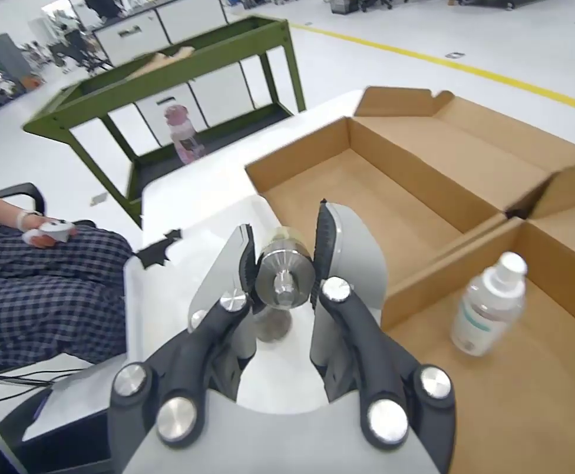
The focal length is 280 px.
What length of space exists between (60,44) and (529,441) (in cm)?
637.3

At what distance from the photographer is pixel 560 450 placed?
0.207 m

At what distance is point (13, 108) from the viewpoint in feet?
13.483

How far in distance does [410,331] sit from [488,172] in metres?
0.244

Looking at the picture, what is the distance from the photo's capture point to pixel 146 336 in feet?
1.069

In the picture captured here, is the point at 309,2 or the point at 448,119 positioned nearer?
the point at 448,119

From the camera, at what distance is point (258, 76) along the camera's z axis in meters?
2.748

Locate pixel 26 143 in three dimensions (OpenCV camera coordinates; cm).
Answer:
(-301.2, -107.6, 311.3)

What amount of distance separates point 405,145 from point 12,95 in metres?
6.257

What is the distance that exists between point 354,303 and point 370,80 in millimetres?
2524

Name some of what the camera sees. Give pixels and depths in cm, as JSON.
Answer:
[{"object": "green metal cart", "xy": [175, 80], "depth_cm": 70.2}, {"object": "white bottle", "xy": [486, 304], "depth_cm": 20.2}]

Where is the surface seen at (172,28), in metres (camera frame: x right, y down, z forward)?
(-0.619, -1.105, 1.423)

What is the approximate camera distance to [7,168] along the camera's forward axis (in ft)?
9.111

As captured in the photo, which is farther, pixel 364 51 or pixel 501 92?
pixel 364 51

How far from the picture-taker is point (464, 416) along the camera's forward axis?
0.798 feet

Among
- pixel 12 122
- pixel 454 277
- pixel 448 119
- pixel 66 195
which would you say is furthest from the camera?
pixel 12 122

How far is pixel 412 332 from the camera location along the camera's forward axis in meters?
0.301

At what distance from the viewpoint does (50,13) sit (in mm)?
4217
